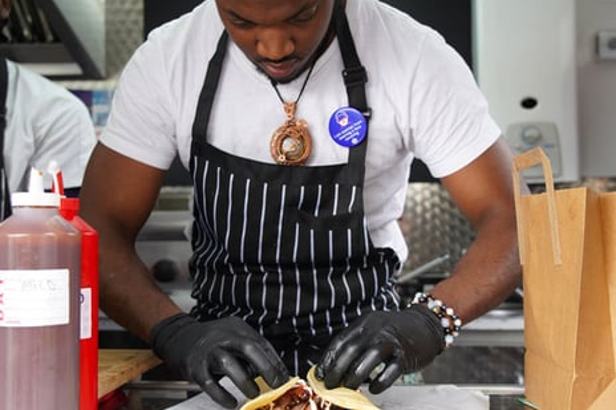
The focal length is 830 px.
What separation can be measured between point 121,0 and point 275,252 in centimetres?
257

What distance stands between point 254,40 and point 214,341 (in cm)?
55

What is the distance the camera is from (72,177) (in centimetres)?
260

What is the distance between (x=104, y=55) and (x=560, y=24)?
197cm

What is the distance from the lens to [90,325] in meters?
1.11

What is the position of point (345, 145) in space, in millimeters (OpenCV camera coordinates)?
(75, -119, 1662)

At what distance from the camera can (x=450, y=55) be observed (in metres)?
1.77

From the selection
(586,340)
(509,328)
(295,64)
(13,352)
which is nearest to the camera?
(13,352)

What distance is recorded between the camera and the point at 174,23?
1.84 meters

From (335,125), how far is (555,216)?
0.60m

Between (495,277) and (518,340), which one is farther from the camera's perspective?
(518,340)

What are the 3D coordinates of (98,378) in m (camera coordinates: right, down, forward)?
(-0.31, 0.26, 1.23)

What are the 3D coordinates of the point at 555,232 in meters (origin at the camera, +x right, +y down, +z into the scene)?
(0.35, 0.04, 1.17)

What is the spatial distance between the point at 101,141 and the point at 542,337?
1.03m

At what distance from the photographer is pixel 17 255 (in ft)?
3.15

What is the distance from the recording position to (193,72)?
175 centimetres

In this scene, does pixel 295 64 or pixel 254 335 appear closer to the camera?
pixel 254 335

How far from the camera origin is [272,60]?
1.51 metres

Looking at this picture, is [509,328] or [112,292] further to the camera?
[509,328]

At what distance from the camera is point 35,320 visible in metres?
0.96

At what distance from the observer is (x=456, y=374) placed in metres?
3.10

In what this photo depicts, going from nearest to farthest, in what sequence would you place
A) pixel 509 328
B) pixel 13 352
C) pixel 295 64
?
pixel 13 352 < pixel 295 64 < pixel 509 328

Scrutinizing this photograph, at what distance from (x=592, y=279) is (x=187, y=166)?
95 centimetres
